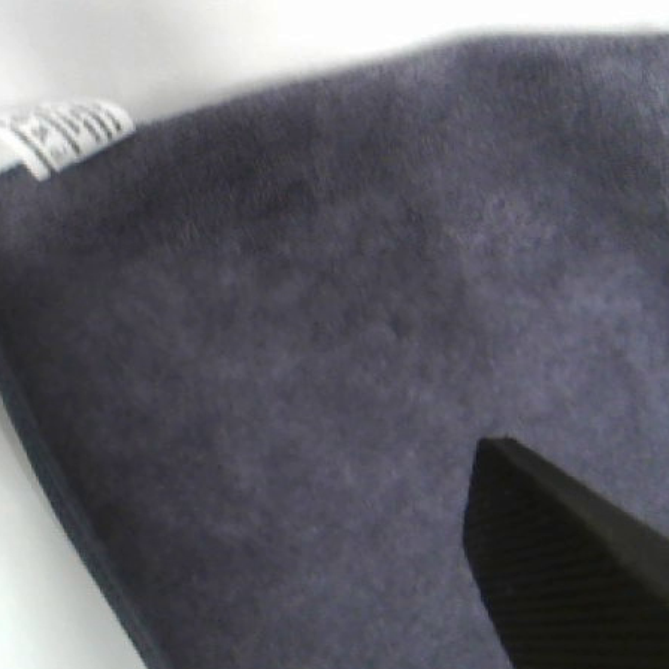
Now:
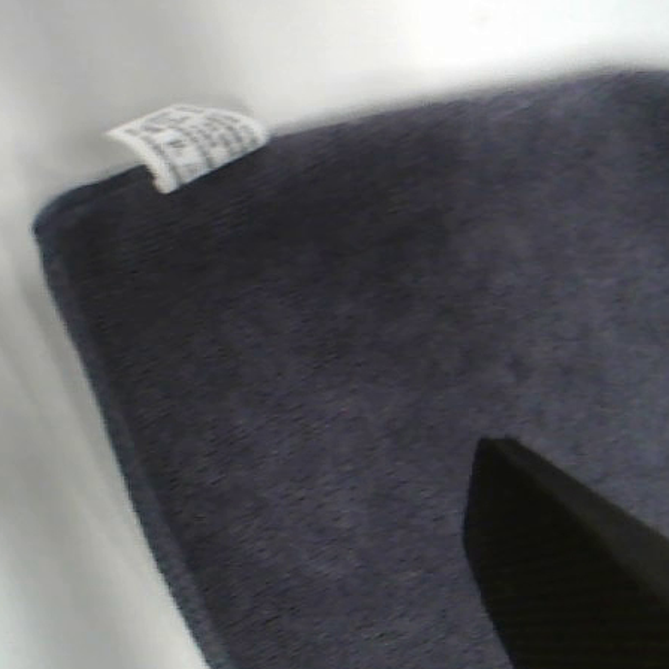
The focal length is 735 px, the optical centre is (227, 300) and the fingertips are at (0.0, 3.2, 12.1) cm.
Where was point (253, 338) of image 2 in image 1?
[144, 314]
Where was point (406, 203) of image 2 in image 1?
[274, 176]
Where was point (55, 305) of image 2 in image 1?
out of view
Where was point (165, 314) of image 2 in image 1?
[58, 296]
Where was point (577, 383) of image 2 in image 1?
[457, 336]
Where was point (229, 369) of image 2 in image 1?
[123, 344]
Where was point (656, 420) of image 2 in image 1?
[540, 368]
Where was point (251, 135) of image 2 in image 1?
[114, 119]
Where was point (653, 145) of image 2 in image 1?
[504, 105]
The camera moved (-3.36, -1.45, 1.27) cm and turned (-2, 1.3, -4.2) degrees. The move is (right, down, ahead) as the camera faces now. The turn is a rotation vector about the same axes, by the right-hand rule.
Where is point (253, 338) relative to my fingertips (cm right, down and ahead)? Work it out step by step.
Same point in image 1: (144, 314)
Lens distortion: small
With the camera's turn undone = (144, 314) rotated by (2, -1.3, 4.2) degrees = (127, 282)
Parallax in x = 127 - 253 = -126 px
Pixels from centre = 127 - 227 = -100 px
Depth = (focal length * move right - pixels from centre * move ahead) / parallax = (735 * (-3.36) - (-100) * 1.27) / (-126) = (-2469.6 - (-127)) / (-126) = -2342.6 / (-126) = 18.6 cm
Right of the camera = (x - centre x) * depth / focal length = (253 - 227) * 18.6 / 735 = 0.7 cm
Down from the camera = (y - centre y) * depth / focal length = (338 - 300) * 18.6 / 735 = 1.0 cm
From the fingertips = (right, down, depth) - fingertips = (0.7, 1.0, 18.6) - (0.0, 3.2, 12.1) = (0.7, -2.2, 6.5) cm
Between the fingers? no
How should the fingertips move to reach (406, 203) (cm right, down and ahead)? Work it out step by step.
Same point in image 1: (274, 176)
Lens distortion: small
With the camera's turn undone = (274, 176) rotated by (2, -1.3, 4.2) degrees = (267, 153)
Parallax in x = 267 - 406 = -139 px
Pixels from centre = 267 - 227 = 40 px
Depth = (focal length * move right - pixels from centre * move ahead) / parallax = (735 * (-3.36) - 40 * 1.27) / (-139) = (-2469.6 - 50.8) / (-139) = -2520.4 / (-139) = 18.1 cm
Right of the camera = (x - centre x) * depth / focal length = (406 - 227) * 18.1 / 735 = 4.4 cm
Down from the camera = (y - centre y) * depth / focal length = (203 - 300) * 18.1 / 735 = -2.4 cm
From the fingertips = (right, down, depth) - fingertips = (4.4, -2.4, 18.1) - (0.0, 3.2, 12.1) = (4.4, -5.6, 6.0) cm
Between the fingers? no
